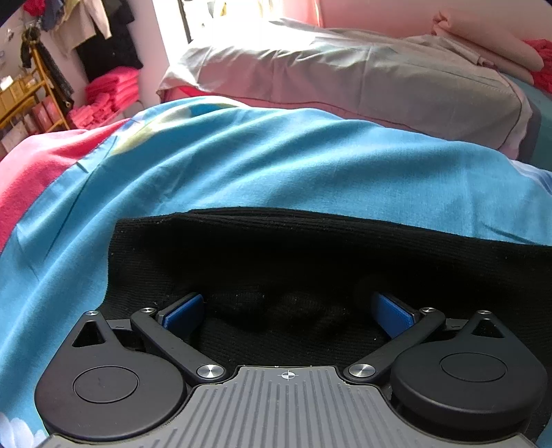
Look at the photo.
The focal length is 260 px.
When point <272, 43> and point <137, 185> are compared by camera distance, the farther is point <272, 43>.
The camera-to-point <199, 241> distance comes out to 5.8 in.
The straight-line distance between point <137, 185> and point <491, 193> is 12.8 in.
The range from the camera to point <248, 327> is 5.3 in.
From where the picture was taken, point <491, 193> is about 7.0 in away.
